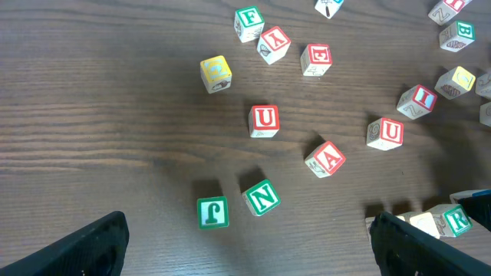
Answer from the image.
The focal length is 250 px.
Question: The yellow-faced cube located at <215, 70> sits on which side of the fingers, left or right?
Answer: left

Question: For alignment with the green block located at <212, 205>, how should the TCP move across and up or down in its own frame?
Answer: 1.4 in left, 4.0 in down

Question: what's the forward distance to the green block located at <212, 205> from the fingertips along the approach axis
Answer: approximately 5.0 in

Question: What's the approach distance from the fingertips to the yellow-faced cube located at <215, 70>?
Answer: approximately 9.1 in

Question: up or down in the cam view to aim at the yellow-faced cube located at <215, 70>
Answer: up

